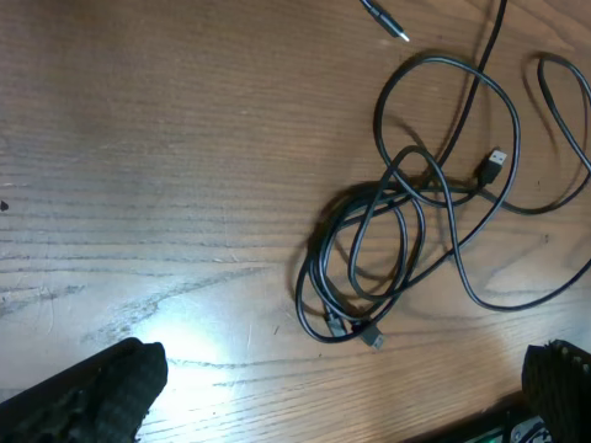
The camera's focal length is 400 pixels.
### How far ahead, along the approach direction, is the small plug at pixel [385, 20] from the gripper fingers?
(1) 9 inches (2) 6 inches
1

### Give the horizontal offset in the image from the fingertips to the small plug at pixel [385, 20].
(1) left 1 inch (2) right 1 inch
2

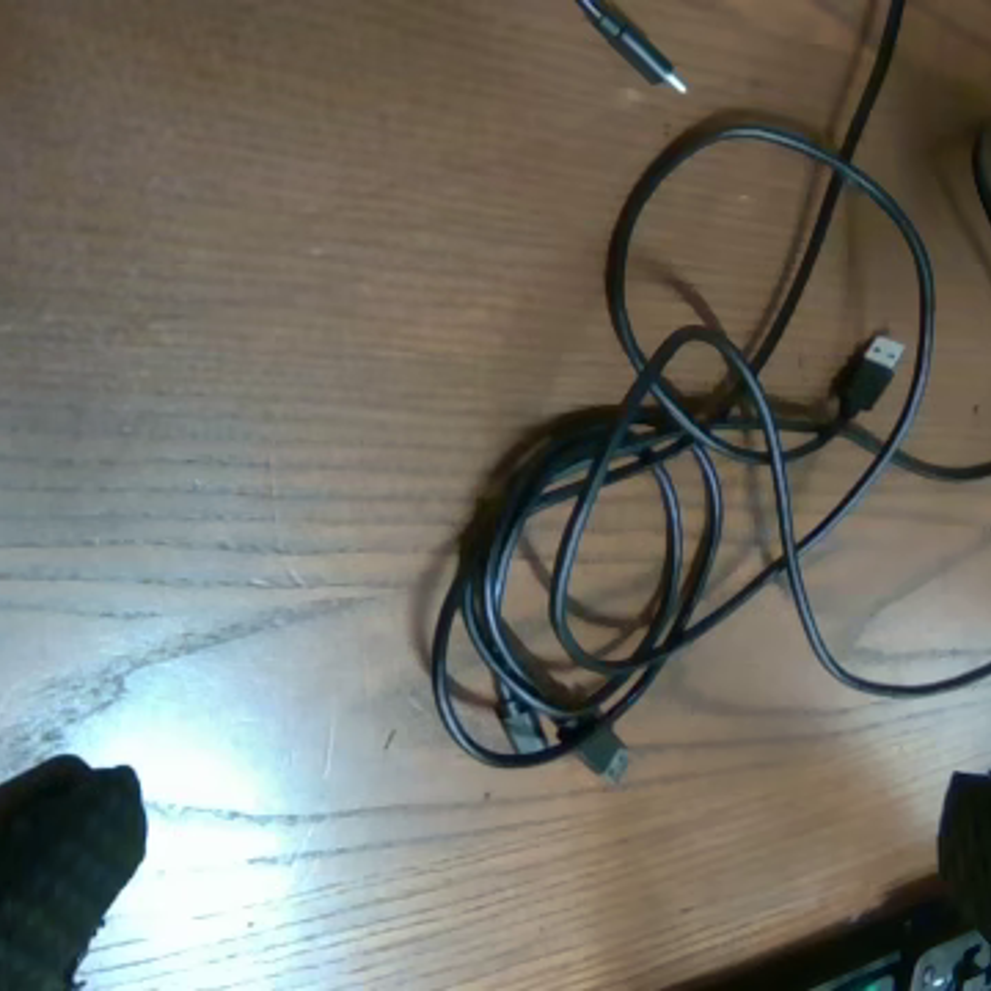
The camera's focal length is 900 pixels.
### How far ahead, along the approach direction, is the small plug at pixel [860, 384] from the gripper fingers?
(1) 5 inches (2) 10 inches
2

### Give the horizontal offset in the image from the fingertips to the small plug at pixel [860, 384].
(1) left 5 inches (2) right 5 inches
2

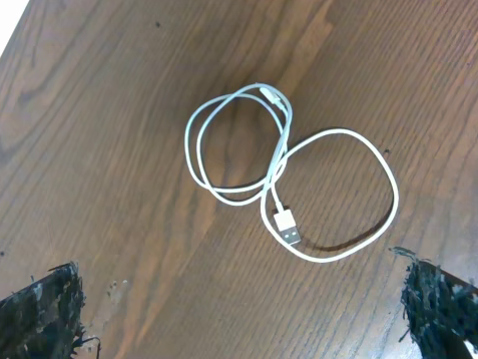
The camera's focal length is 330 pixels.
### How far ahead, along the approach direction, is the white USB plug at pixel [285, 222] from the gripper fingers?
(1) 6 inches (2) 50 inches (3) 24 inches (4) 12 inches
1

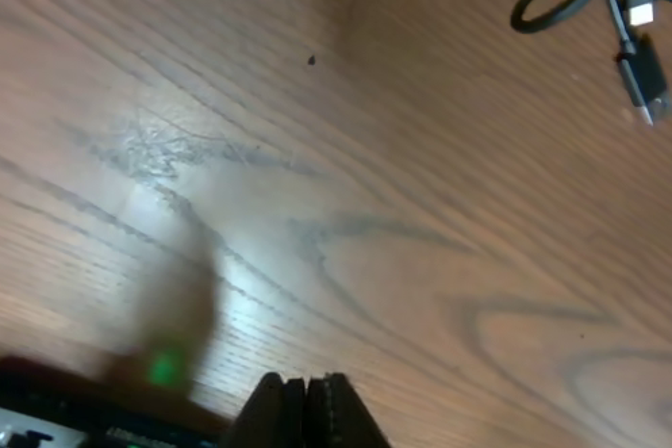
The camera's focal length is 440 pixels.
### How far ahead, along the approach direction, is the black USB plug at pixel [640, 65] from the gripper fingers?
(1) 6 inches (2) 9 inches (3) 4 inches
1

